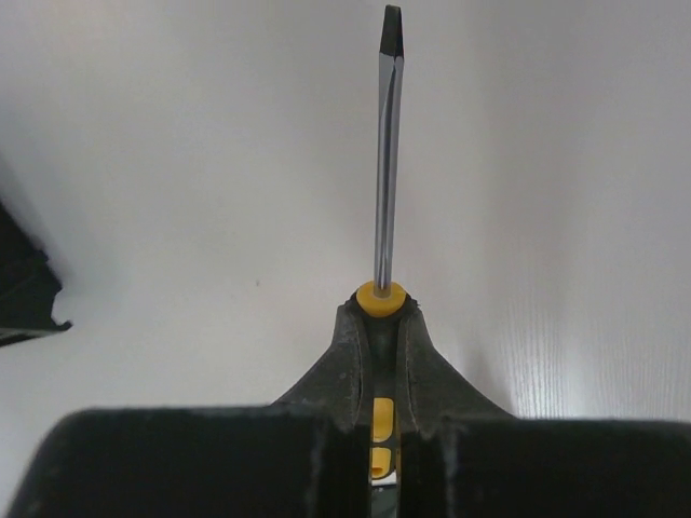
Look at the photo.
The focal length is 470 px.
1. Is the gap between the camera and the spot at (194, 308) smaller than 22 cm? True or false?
false
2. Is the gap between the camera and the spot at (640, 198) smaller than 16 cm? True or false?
false
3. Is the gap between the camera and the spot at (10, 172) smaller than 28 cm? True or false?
false
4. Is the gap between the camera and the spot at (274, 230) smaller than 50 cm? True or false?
true
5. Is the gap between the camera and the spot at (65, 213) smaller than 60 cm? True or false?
true
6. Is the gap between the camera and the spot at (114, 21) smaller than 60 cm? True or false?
true
